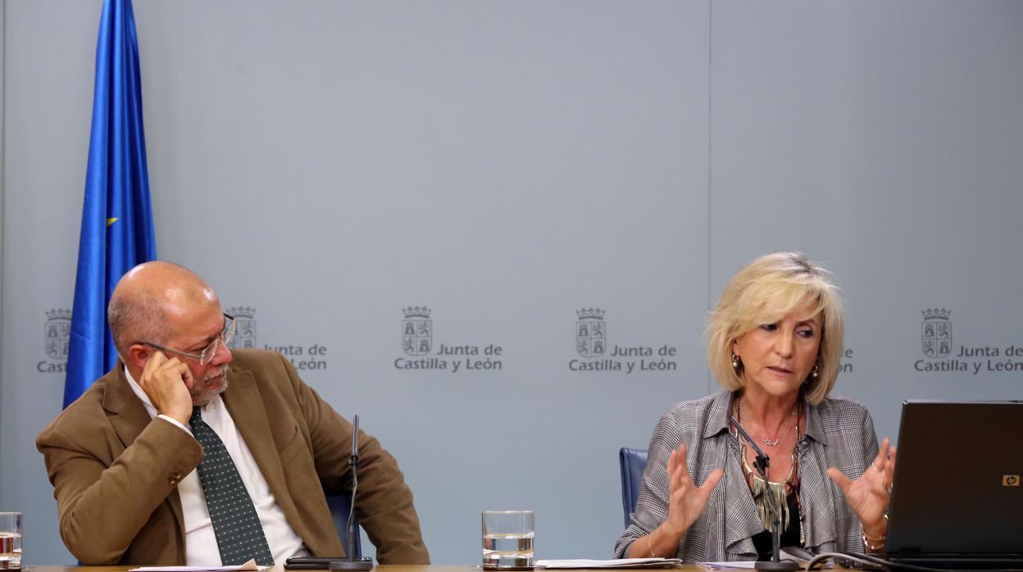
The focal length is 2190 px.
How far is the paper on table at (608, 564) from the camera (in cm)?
441.4
